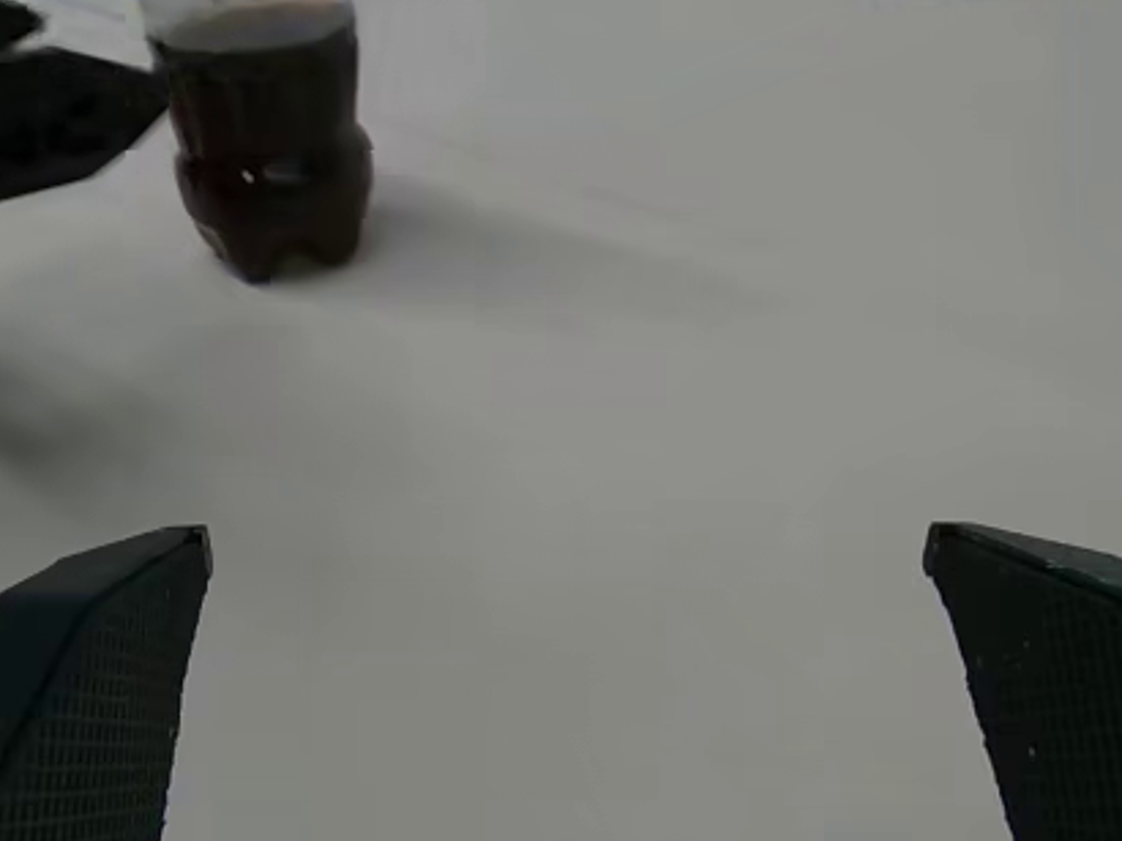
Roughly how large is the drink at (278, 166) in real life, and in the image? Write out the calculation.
True span ≈ 7.2 cm
Opposite edges: (248, 5), (295, 255)
Span in the image = √((295 − 248)² + (255 − 5)²) = 254 px
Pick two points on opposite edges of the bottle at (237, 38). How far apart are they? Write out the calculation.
True span ≈ 5.9 cm
Opposite edges: (151, 48), (357, 25)
Span in the image = √((357 − 151)² + (48 − 25)²) = 207 px
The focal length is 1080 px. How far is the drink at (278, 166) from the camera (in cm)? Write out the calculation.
Depth = focal length × true span ÷ span in the image = 1080 × 7.2 ÷ 254 = 30.6 cm
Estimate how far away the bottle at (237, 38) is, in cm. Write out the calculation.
Depth = focal length × true span ÷ span in the image = 1080 × 5.9 ÷ 207 = 30.8 cm
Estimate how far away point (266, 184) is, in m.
0.317
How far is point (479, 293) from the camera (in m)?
0.327
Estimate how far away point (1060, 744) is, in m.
0.081
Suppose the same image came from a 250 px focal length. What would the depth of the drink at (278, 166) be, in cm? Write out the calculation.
Depth = focal length × true span ÷ span in the image = 250 × 7.2 ÷ 254 = 7.1 cm
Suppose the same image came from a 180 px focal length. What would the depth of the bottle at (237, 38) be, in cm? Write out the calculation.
Depth = focal length × true span ÷ span in the image = 180 × 5.9 ÷ 207 = 5.1 cm
